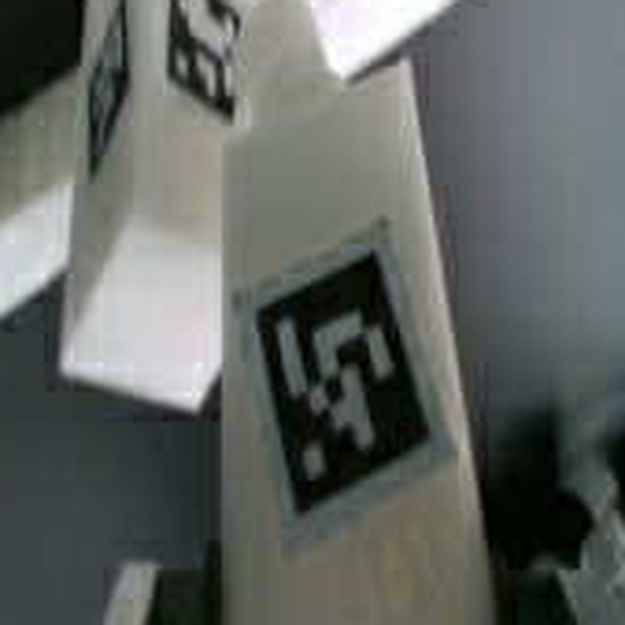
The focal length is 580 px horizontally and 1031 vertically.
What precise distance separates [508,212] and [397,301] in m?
0.248

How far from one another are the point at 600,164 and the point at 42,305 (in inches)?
11.06

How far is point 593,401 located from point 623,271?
0.351 ft

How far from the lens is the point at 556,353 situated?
0.406m

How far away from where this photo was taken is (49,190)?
0.194 metres

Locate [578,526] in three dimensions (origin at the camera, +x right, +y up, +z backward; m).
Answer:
(0.231, -0.105, -0.510)

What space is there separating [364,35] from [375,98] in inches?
4.15

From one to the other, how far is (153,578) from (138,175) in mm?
59

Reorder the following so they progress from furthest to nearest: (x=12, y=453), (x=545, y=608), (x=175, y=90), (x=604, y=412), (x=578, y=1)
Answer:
1. (x=604, y=412)
2. (x=12, y=453)
3. (x=578, y=1)
4. (x=175, y=90)
5. (x=545, y=608)

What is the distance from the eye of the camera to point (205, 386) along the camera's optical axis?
15.4 centimetres

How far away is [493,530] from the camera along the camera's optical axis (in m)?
0.547

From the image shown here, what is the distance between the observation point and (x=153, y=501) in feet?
1.209

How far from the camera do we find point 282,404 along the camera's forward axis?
0.260 feet

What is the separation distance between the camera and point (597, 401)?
1.523 ft

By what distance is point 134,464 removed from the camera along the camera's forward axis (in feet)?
1.123

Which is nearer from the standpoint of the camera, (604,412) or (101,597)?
(101,597)

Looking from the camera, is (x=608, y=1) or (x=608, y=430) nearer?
(x=608, y=1)

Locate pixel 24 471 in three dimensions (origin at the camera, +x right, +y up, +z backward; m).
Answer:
(-0.155, -0.048, -0.317)

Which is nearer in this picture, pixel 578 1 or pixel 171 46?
pixel 171 46

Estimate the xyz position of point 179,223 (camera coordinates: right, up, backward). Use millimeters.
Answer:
(-29, 11, -127)

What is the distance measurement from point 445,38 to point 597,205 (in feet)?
0.459

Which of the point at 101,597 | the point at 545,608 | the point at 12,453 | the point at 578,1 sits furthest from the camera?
the point at 101,597

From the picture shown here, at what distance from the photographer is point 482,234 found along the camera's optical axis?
315 millimetres
